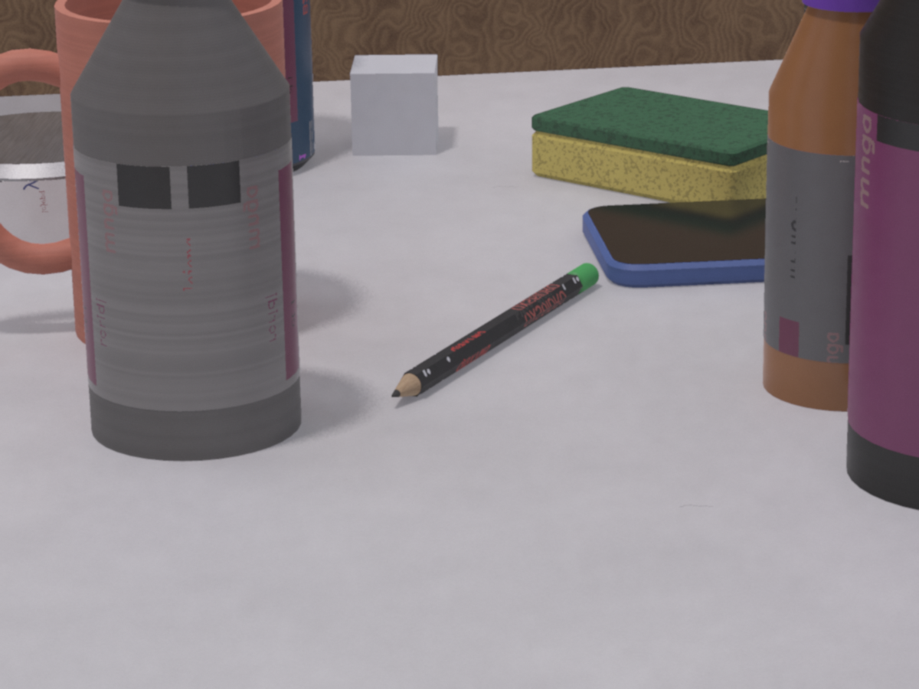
What's the depth of the sponge @ (654, 146) in this frame (inches)? A rough figure will do. Don't use digits.
Forty inches
Distance of the surface at (161, 321) from the lens (inches)? A rough figure will do. Don't use digits.
Thirty inches
The block @ (394, 105) is how far from the camera (inches)? A rough figure will do. Don't use digits.
Forty-two inches
What's the camera depth reading for the pencil @ (495, 331) (inches)? A rough figure will do. Don't use digits.
Thirty-four inches
